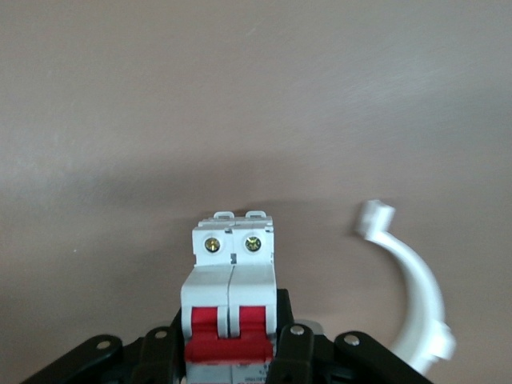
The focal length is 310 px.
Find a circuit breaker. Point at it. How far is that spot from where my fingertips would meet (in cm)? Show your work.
Where the fingertips would meet: pixel (237, 306), depth ~ 16.4 cm
Circuit breaker: pixel (232, 277), depth ~ 12.5 cm
Forward = object depth - fingertip depth = 12.5 - 16.4 = -3.9 cm
Right of the fingertips ~ 0.1 cm
Down from the fingertips ~ -2.6 cm
Distance = sqrt(forward**2 + right**2 + down**2) = sqrt((-3.9)**2 + 0.1**2 + (-2.6)**2) = 4.7 cm
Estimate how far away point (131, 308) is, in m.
0.21
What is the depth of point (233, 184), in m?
0.19
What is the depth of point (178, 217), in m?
0.20
